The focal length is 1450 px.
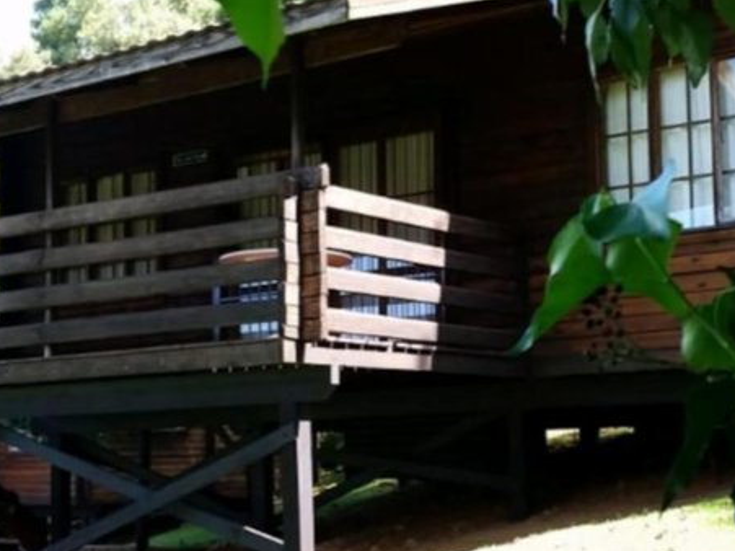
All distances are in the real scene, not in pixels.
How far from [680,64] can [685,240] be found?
1419 mm

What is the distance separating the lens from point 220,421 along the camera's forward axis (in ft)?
44.6

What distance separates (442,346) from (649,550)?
241 cm

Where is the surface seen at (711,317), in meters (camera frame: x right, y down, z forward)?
(0.22, 0.03, 0.97)

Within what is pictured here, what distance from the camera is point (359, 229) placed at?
13.6 meters

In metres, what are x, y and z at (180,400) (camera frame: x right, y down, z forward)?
(-1.44, 0.96, 11.07)

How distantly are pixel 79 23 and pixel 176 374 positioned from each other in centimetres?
4311

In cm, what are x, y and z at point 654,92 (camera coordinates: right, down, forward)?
(230, -147, 1202)

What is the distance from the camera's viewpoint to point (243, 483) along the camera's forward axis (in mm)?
17444

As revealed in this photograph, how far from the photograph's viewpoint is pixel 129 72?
428 inches

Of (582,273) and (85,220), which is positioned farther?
(85,220)

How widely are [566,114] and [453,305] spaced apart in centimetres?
201

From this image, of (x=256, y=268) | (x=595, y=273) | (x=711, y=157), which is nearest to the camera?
(x=595, y=273)

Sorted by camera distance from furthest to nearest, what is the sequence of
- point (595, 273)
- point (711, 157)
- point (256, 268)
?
point (711, 157) > point (256, 268) > point (595, 273)

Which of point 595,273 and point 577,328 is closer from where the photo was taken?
point 595,273

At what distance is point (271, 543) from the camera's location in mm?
10711

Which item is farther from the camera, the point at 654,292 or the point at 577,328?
the point at 577,328

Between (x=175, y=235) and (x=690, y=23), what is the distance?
8.48 metres

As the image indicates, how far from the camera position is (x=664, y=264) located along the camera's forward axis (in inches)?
35.3

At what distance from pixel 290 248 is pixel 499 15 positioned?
12.4ft

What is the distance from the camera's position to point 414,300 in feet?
35.8

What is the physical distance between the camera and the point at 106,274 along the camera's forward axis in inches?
603

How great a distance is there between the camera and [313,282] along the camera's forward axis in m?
10.0
